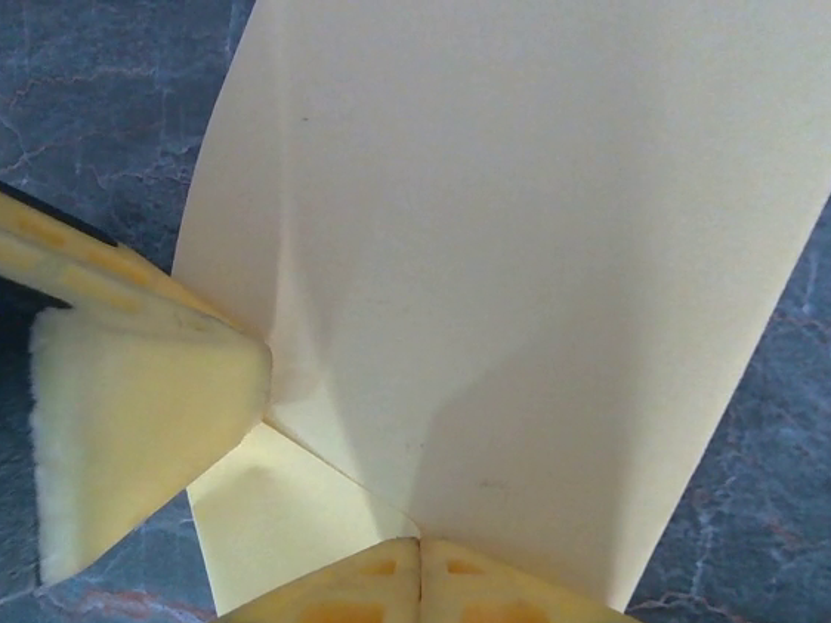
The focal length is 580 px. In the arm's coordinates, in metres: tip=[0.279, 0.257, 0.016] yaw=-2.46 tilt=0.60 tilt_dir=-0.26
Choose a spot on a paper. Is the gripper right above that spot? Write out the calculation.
Paper: pixel (509, 228)
Spot straight below the gripper: (429, 565)
Offset right in the picture: about 0.014 m
Offset up in the picture: about 0.054 m
Picture right, in the arm's axes = (cos(yaw), sin(yaw)) = (cos(-2.46), sin(-2.46)) = (-0.777, -0.630)
Picture up, in the arm's axes = (-sin(yaw), cos(yaw)) = (0.630, -0.777)
Move = offset right * picture right + offset up * picture up = 0.014 * (-0.777, -0.630) + 0.054 * (0.630, -0.777) = (0.023, -0.051) m
Target = tip + move = (0.279, 0.257) + (0.023, -0.051) = (0.302, 0.206) m
Distance to move = sqrt(0.023^2 + (-0.051)^2) = 0.056 m
Lined up (within 0.02 m)? 0.056 >= 0.02, so no
